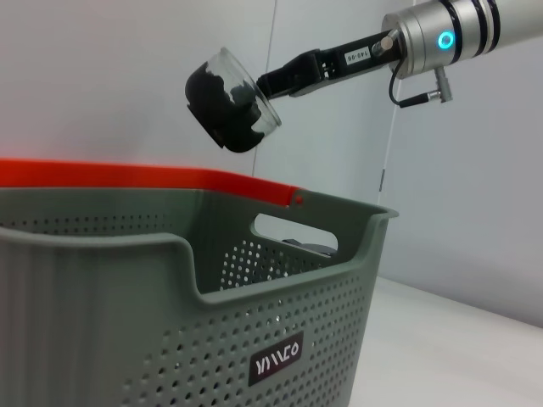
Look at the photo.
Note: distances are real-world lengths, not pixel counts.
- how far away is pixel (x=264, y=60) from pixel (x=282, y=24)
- 5.6 centimetres
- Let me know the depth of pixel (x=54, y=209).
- 47.6 centimetres
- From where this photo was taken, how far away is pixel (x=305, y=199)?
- 54.6 centimetres
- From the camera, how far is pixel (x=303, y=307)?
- 35.6 centimetres
